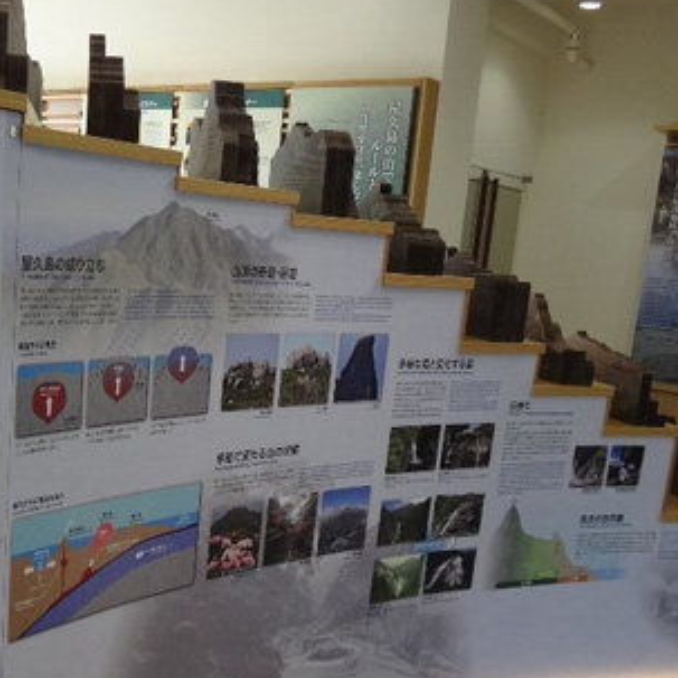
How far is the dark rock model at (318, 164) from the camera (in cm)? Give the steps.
Edge pixels: (309, 125), (309, 214)
True span ~ 27.2 cm
Apparent span = 214 - 125 = 89 px
Focal length ~ 1080 px
Distance = focal length * true span / apparent span = 1080 * 27.2 / 89 = 330.1 cm
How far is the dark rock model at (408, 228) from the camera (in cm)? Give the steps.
Edge pixels: (366, 196), (440, 275)
True span ~ 36.2 cm
Apparent span = sqrt((440 - 366)**2 + (275 - 196)**2) = 108 px
Distance = focal length * true span / apparent span = 1080 * 36.2 / 108 = 362.0 cm
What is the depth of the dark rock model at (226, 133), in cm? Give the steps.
Edge pixels: (221, 80), (222, 182)
True span ~ 29.1 cm
Apparent span = sqrt((222 - 221)**2 + (182 - 80)**2) = 102 px
Distance = focal length * true span / apparent span = 1080 * 29.1 / 102 = 308.1 cm
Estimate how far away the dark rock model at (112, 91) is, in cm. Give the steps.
Edge pixels: (103, 35), (101, 138)
True span ~ 25.6 cm
Apparent span = sqrt((103 - 101)**2 + (138 - 35)**2) = 103 px
Distance = focal length * true span / apparent span = 1080 * 25.6 / 103 = 268.4 cm
